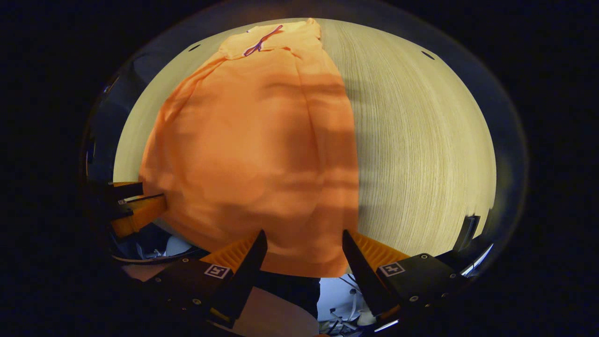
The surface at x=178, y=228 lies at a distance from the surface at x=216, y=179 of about 4.3 inches.
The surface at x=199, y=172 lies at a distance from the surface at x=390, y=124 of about 9.0 inches.
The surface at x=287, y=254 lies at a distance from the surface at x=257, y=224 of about 1.9 inches.
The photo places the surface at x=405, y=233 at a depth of 5.0 inches.
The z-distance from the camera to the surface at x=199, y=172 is 5.7 inches.
